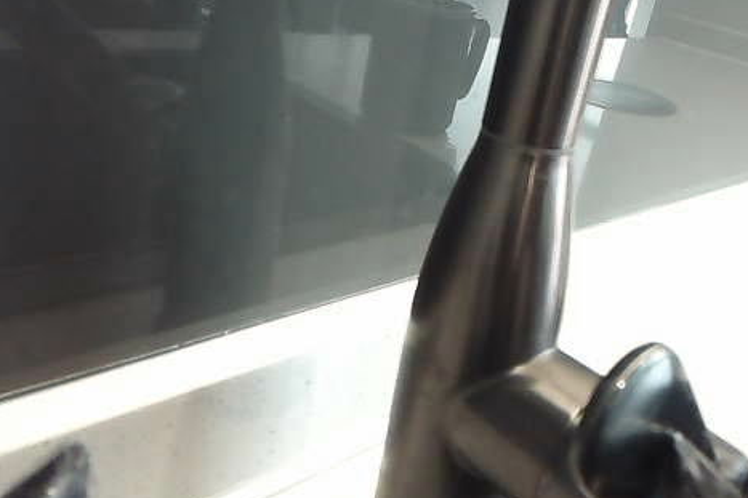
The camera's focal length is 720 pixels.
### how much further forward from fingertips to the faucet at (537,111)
9.0 centimeters

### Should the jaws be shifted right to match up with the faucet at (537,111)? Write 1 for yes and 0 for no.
1

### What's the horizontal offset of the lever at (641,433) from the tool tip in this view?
3.7 centimeters to the right

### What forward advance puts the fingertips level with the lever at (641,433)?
0.9 centimeters

